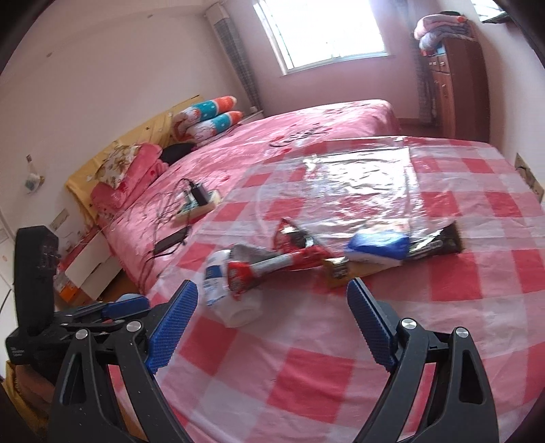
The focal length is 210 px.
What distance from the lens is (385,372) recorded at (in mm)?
109

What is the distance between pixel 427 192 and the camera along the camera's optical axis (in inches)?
9.06

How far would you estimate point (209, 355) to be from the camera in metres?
0.171

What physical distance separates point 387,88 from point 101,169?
9.760ft

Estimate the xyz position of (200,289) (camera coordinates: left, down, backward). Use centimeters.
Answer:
(9.4, 8.2, -25.0)

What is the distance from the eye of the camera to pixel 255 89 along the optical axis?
102.44 inches

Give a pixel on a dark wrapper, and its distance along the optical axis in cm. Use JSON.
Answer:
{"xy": [435, 242], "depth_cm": 15.7}

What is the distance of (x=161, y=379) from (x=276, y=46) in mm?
3189

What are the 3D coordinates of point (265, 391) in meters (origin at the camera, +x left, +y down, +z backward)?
(0.007, 0.133, -0.130)

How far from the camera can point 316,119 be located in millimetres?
1144

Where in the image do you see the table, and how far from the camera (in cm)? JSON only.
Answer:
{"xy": [340, 375], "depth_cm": 12.3}

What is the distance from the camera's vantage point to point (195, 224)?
2.085 ft

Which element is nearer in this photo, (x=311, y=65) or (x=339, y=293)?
(x=339, y=293)

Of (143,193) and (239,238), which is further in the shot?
(143,193)

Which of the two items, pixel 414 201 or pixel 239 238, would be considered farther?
pixel 239 238

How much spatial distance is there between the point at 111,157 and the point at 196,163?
79.2 centimetres

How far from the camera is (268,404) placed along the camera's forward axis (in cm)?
12.0

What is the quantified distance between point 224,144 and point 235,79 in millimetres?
1969

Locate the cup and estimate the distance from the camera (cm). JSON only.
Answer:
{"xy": [221, 290], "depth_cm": 20.9}

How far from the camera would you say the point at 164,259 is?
20.66 inches

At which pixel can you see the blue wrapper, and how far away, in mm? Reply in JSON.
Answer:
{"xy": [378, 244], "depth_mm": 165}

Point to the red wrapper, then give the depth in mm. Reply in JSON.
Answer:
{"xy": [272, 262], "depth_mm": 192}
